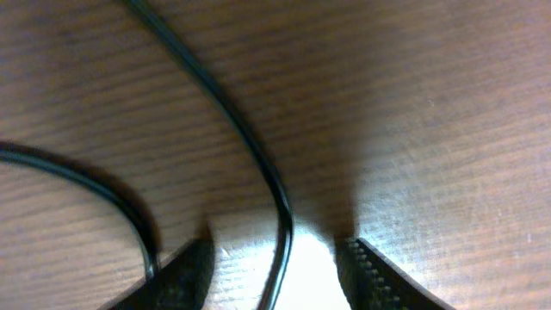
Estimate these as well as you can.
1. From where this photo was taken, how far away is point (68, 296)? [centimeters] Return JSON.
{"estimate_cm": 9.9}
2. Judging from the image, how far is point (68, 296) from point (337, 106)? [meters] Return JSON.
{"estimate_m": 0.114}
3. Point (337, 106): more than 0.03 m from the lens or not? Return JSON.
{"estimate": true}
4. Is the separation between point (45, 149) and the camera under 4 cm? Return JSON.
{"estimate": false}
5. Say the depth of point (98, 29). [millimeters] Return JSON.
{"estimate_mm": 70}
